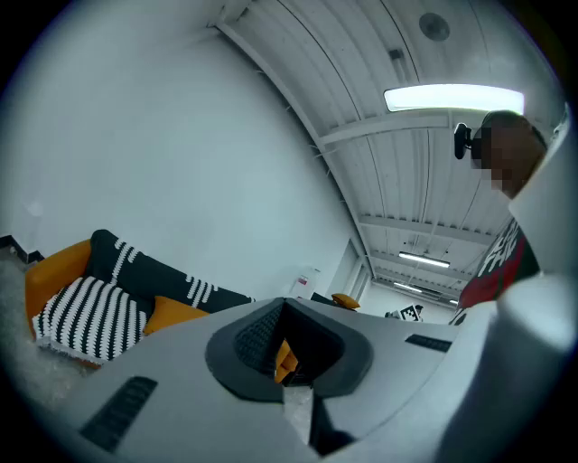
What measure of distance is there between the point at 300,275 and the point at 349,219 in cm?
160.5

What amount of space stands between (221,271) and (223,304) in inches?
11.62

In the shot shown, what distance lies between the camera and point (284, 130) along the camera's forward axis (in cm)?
134.0

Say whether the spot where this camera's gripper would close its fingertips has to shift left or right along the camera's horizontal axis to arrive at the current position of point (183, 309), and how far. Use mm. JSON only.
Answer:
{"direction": "left", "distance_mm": 692}

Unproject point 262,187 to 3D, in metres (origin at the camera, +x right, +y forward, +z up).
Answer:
(-0.234, 1.277, 0.425)

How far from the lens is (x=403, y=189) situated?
157.5cm

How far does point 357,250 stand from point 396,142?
105.59 inches

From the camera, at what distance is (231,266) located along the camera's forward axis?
1179 millimetres

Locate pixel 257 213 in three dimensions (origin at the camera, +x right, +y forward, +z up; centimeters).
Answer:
(-27.6, 128.7, 16.9)

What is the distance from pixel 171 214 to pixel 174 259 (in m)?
0.342

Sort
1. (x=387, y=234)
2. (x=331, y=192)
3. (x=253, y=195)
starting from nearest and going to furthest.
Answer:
(x=253, y=195) → (x=331, y=192) → (x=387, y=234)

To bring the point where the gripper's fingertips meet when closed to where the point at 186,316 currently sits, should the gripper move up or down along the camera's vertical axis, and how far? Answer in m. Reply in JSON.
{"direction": "down", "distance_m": 0.488}

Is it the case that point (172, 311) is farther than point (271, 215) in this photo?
No

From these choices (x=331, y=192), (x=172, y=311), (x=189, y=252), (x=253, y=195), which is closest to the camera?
(x=172, y=311)

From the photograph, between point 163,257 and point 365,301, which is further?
point 365,301

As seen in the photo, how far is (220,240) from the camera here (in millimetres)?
1090

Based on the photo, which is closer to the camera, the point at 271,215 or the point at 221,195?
the point at 221,195

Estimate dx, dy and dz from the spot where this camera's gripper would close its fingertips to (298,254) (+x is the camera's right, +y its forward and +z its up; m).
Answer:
(0.145, 1.621, -0.244)

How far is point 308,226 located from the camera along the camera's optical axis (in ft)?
5.847

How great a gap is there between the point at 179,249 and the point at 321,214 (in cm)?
172.6

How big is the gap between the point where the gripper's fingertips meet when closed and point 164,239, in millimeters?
1119

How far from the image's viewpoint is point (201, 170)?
35.54 inches

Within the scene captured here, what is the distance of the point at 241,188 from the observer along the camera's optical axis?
1147 millimetres

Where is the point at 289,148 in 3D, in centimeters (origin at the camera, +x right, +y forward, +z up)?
(3.3, 142.0, 94.6)

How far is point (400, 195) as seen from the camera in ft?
5.548

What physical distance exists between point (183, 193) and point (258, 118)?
1012mm

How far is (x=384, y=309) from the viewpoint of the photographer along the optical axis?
165.71 inches
